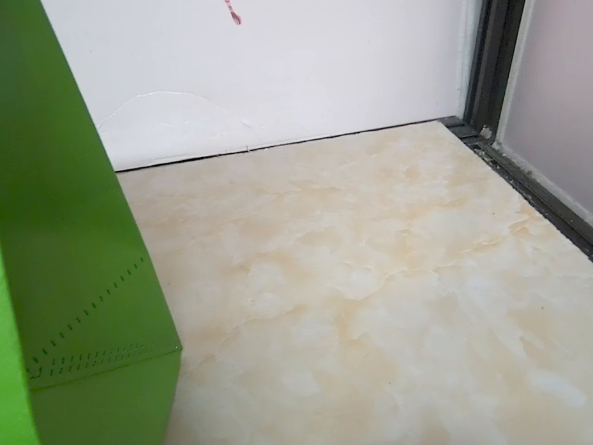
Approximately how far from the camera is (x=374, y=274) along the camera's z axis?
0.990ft

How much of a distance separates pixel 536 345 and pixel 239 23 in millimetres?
383

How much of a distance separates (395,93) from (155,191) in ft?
0.97

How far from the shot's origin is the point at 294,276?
0.31 meters

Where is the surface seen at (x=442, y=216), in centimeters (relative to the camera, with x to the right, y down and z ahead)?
(11.8, -0.4, 35.1)

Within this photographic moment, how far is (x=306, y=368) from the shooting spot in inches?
9.60

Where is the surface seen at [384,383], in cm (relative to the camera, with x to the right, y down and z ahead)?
(4.8, 8.3, 23.2)

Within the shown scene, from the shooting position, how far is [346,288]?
293 mm

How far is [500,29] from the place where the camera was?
48.9cm

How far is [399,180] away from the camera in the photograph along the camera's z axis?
39.9 centimetres

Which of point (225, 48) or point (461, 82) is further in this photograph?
point (461, 82)

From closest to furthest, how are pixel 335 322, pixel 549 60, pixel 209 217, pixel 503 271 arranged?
pixel 335 322
pixel 503 271
pixel 209 217
pixel 549 60

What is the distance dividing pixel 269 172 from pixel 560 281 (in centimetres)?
25.9

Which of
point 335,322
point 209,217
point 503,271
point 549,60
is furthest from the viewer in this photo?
point 549,60

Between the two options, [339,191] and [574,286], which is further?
[339,191]

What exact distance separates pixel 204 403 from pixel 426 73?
1.418 ft

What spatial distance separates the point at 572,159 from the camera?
16.64 inches

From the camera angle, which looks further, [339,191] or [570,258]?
[339,191]

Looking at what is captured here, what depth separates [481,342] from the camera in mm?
249

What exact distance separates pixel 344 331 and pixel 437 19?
1.241 feet

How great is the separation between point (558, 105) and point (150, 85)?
41.6 cm

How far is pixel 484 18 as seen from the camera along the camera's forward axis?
1.627 ft

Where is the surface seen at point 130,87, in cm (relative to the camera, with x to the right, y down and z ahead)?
(-17.6, -13.1, 45.8)
